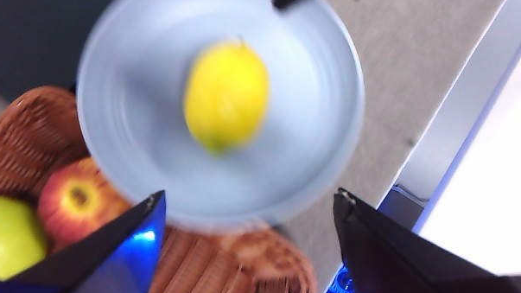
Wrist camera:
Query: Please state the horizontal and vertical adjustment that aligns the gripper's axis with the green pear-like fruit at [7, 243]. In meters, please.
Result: 0.18 to the left; 0.12 down
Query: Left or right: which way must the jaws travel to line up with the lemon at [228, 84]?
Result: left
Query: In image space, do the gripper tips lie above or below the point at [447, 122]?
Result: below
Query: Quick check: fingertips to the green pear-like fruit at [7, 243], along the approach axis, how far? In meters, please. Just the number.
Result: 0.13
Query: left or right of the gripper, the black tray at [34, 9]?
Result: left
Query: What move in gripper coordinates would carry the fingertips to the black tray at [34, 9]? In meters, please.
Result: 0.23 to the left; 0.04 up; 0.32 forward
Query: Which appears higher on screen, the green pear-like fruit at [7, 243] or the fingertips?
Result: the fingertips
